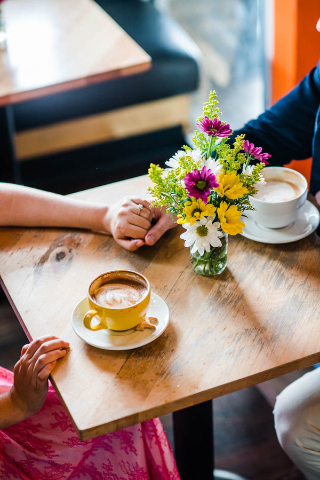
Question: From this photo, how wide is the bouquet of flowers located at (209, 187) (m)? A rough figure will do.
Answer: about 0.16 m

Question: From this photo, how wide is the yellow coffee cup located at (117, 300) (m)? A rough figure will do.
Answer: about 0.09 m

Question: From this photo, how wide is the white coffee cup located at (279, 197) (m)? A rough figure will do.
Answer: about 0.11 m

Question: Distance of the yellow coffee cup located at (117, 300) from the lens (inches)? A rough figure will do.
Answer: about 48 in

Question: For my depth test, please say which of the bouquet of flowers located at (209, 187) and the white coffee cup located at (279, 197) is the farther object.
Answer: the white coffee cup

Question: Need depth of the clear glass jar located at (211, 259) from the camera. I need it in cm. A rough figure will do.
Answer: about 131 cm

